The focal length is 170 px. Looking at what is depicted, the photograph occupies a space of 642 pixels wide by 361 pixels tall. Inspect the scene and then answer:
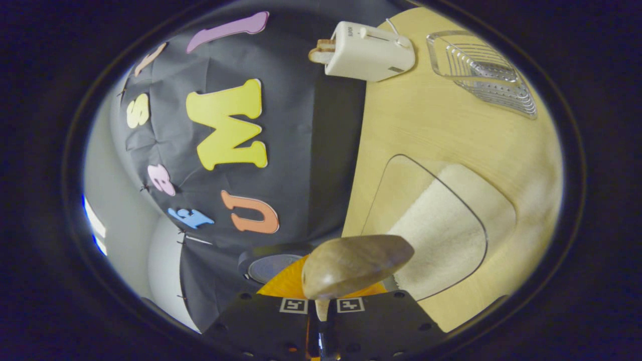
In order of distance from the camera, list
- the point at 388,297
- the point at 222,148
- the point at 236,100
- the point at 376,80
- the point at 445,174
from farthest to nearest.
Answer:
the point at 222,148 → the point at 236,100 → the point at 376,80 → the point at 445,174 → the point at 388,297

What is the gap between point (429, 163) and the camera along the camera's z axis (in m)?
0.27

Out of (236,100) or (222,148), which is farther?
(222,148)

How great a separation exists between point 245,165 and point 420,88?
0.59m

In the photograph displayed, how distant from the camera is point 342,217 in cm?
80.7

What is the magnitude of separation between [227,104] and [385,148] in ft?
1.69

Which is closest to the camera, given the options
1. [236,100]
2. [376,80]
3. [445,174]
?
[445,174]

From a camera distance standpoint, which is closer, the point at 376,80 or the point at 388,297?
the point at 388,297

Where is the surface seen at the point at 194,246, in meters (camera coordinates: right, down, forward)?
(-0.681, 0.320, 0.666)

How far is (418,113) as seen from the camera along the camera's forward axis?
260 mm

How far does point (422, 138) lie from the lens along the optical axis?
0.27 metres

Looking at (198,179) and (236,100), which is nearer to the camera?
(236,100)

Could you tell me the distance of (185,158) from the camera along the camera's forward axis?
48.7cm

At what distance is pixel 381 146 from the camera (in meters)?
0.43

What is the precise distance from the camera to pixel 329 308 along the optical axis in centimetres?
6.8

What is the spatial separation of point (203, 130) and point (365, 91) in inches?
22.90

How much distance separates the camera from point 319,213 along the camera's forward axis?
750 mm

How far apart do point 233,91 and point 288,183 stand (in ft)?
1.43

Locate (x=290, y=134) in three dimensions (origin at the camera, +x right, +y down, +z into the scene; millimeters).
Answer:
(-93, -230, 508)

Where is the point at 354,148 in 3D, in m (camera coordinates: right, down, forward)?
(0.131, -0.199, 0.580)

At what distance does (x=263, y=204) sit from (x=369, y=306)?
0.66 meters

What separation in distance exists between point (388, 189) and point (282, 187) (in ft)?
1.29

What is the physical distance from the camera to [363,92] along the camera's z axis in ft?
1.45
